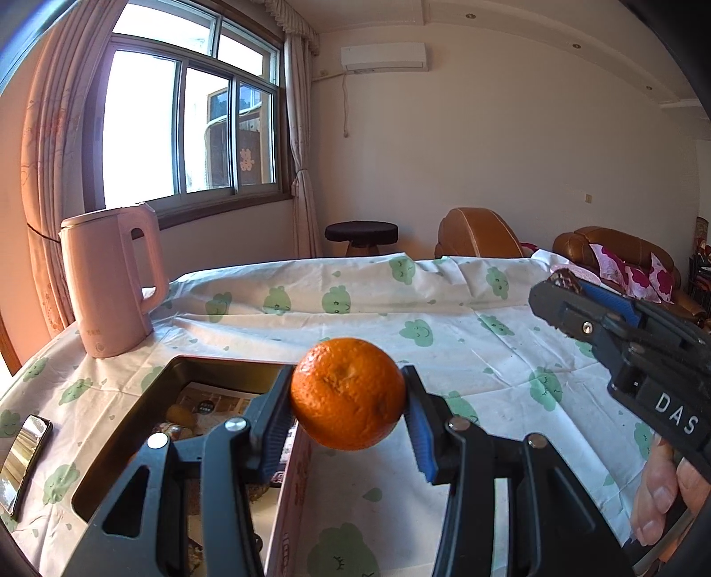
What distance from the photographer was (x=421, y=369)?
0.282 meters

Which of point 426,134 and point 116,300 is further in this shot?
point 426,134

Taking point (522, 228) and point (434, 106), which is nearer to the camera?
point (434, 106)

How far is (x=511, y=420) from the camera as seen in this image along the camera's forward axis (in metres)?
0.203

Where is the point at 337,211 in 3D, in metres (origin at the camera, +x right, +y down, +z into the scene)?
(-0.095, -0.892, 2.509)

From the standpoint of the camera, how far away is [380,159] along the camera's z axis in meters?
2.227

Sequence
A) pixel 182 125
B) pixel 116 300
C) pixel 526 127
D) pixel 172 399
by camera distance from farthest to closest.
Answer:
pixel 526 127 → pixel 182 125 → pixel 116 300 → pixel 172 399

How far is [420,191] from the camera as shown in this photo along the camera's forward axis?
2263 millimetres

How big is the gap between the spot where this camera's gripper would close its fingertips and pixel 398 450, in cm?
11.1

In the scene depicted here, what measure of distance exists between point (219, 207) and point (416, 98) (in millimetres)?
1946

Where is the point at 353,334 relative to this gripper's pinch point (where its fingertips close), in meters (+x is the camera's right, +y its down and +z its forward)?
(0.008, 0.006, 0.225)

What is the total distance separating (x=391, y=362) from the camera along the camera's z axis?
3.97 inches

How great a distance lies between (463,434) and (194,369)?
260 mm

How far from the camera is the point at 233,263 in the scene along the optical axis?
163.1 cm

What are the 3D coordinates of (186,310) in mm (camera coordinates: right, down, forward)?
(-266, 12, 392)

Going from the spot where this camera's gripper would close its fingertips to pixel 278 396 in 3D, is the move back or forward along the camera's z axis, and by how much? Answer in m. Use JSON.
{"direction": "back", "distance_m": 0.039}

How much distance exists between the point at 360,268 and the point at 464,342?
0.668 feet

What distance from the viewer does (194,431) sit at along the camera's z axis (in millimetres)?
199

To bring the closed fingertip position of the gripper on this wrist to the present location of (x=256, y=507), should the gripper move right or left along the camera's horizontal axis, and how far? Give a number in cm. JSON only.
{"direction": "left", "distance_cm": 6.3}

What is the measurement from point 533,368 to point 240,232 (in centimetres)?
176.6

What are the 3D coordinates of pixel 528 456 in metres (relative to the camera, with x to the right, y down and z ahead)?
(0.052, 0.044, 0.056)

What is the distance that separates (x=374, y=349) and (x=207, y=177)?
70.40 inches

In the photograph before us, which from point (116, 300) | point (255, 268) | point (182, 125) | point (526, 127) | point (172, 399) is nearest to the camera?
point (172, 399)

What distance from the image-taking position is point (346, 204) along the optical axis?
2471 millimetres

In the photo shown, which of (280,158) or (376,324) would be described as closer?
(376,324)

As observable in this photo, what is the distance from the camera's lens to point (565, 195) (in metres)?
1.831

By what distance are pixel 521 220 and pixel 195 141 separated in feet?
8.833
